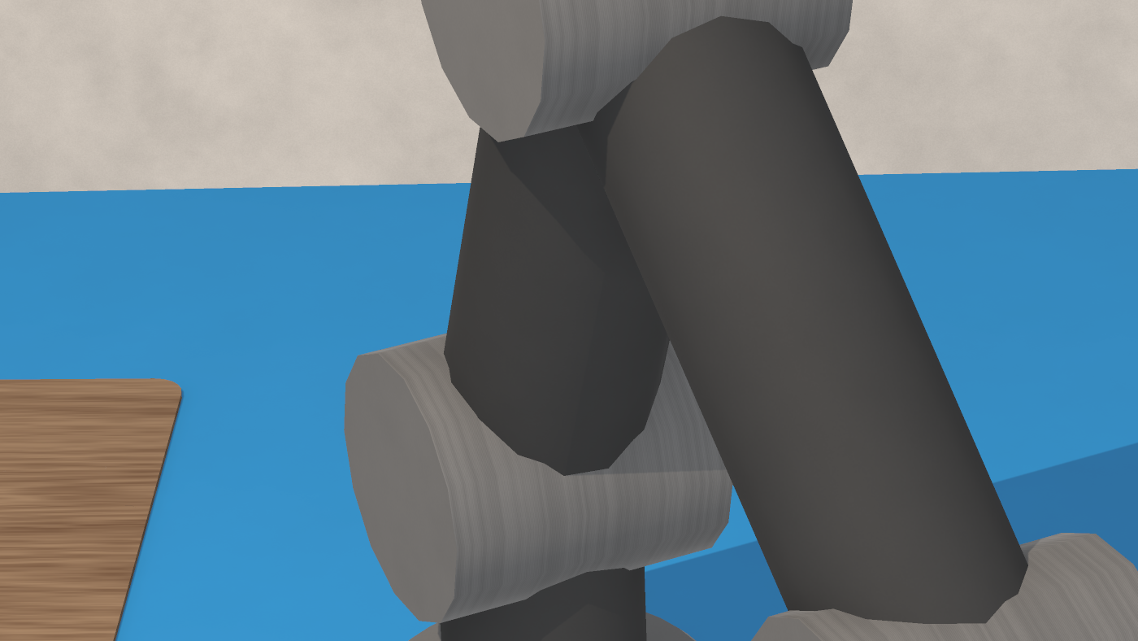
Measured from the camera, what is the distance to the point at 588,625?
64.12 inches

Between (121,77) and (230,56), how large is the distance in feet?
0.202

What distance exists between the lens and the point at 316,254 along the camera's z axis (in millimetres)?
2120

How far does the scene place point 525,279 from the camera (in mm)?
1513

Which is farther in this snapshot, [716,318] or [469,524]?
[469,524]

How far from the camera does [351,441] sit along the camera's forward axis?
1654 mm

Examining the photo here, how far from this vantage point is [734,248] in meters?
1.405

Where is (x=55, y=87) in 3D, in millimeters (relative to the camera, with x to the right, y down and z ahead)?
(-281, -128, 2283)

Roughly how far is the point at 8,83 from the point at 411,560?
0.741m

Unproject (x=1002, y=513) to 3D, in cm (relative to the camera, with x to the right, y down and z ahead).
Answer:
(14.9, 6.6, 143.3)

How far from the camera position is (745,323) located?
1406mm

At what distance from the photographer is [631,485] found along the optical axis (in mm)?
1596

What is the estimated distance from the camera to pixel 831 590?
4.635ft

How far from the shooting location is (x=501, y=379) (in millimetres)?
1554

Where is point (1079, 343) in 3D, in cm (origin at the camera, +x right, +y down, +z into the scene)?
(24.5, 1.1, 200.5)

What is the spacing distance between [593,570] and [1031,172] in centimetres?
62.9

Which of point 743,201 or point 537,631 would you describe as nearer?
point 743,201

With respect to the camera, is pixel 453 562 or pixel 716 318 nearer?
pixel 716 318

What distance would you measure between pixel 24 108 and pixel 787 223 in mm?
964

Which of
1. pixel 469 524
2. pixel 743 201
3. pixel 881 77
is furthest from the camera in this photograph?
pixel 881 77

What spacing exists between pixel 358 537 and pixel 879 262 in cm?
49.9

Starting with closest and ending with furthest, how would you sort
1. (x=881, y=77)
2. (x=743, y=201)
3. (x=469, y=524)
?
(x=743, y=201) → (x=469, y=524) → (x=881, y=77)

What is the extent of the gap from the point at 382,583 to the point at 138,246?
0.370m
